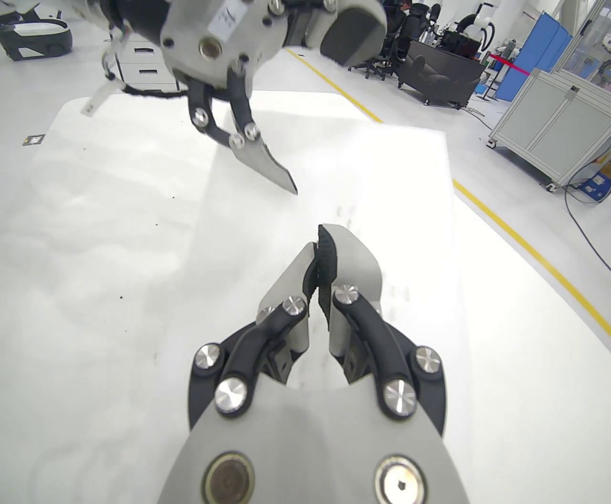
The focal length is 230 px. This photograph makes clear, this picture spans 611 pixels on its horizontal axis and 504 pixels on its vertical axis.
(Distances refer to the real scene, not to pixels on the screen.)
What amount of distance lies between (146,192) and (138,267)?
12.0cm

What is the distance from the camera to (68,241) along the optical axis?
0.707 feet

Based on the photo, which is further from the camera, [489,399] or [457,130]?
[457,130]

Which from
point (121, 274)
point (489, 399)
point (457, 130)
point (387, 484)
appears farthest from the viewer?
point (457, 130)

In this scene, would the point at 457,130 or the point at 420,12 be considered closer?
the point at 457,130

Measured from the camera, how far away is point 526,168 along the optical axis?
253.0cm

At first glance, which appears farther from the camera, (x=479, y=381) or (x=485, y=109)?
(x=485, y=109)

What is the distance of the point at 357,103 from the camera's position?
285.8 centimetres

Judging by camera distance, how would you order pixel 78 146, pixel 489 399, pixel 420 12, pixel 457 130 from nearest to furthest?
1. pixel 489 399
2. pixel 78 146
3. pixel 457 130
4. pixel 420 12

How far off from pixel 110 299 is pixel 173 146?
0.870ft

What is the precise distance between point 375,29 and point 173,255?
254mm

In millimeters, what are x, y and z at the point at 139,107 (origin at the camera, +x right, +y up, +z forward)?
(-349, 266, 428)

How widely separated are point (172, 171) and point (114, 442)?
0.990ft

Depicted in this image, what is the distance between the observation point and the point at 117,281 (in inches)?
7.82

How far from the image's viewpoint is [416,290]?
231 mm

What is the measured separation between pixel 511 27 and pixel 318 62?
498.9cm

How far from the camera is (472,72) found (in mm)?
3211

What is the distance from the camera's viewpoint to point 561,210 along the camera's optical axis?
6.695 feet

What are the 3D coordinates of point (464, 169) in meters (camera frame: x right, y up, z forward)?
(1.474, 0.680, 2.161)

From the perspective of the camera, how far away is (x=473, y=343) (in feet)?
0.697

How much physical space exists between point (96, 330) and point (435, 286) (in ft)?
1.032

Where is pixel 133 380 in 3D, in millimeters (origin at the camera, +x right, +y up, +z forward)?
(-130, -103, 152)

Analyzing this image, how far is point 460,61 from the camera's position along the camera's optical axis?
119.79 inches
